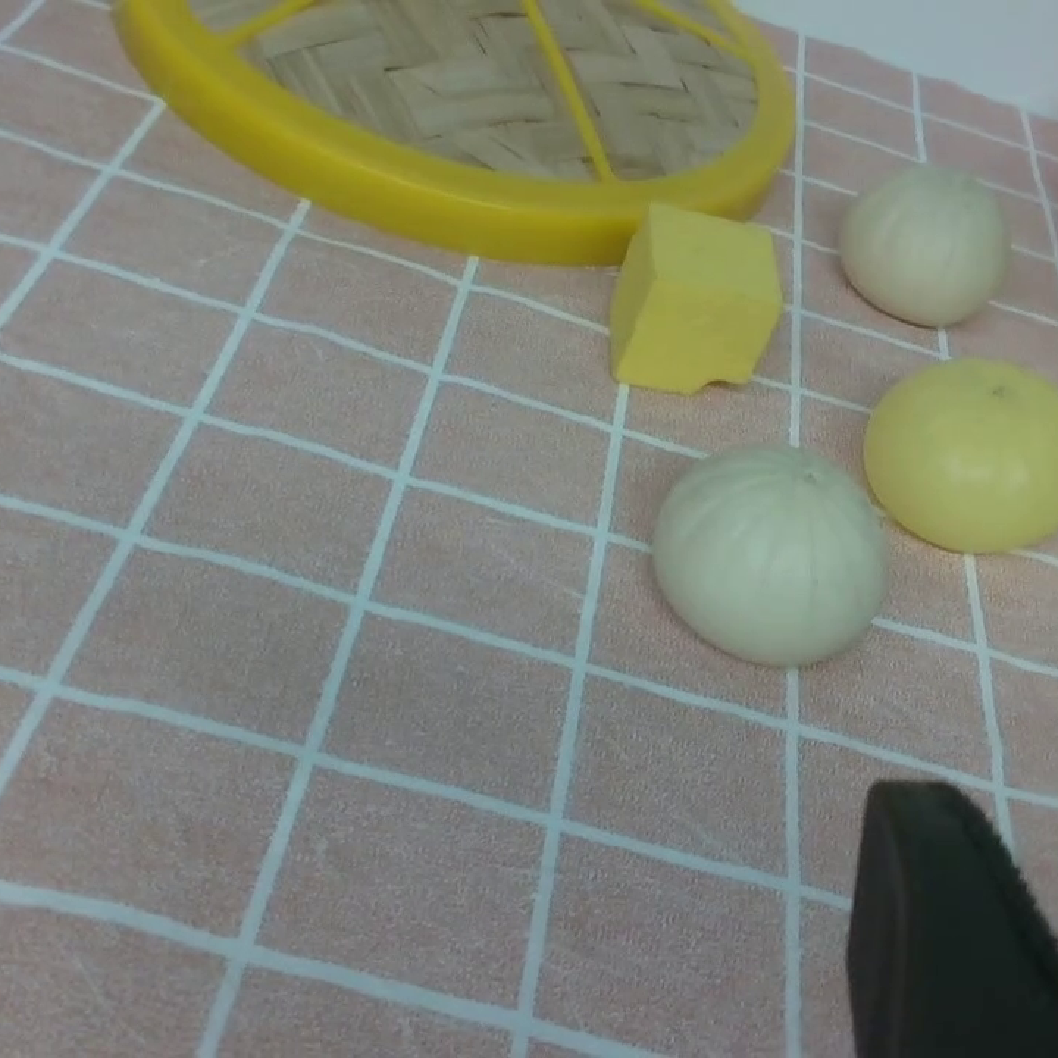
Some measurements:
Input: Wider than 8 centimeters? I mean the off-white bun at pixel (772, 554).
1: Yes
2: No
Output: 2
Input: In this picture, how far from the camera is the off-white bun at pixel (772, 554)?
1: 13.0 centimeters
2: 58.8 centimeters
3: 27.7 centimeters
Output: 3
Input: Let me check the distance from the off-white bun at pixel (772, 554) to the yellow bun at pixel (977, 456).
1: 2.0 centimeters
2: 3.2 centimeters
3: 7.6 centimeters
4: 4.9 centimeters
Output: 3
